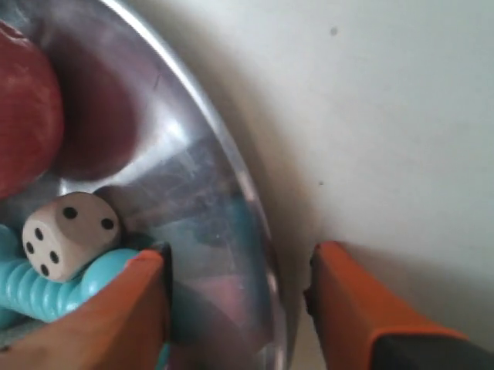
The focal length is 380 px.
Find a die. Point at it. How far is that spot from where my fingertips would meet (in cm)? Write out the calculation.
Where the fingertips would meet: pixel (244, 270), depth ≈ 12.0 cm
Die: pixel (76, 227), depth ≈ 14.3 cm
Forward = object depth - fingertip depth = 14.3 - 12.0 = 2.3 cm
Right of the fingertips ≈ -6.3 cm
Down from the fingertips ≈ -1.0 cm
Distance = sqrt(forward^2 + right^2 + down^2) = sqrt(2.3^2 + (-6.3)^2 + (-1.0)^2) = 6.8 cm
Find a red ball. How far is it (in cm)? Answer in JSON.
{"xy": [32, 113], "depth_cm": 13.7}
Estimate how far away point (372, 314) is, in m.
0.08
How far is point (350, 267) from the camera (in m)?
0.10
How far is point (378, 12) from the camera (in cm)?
9.6
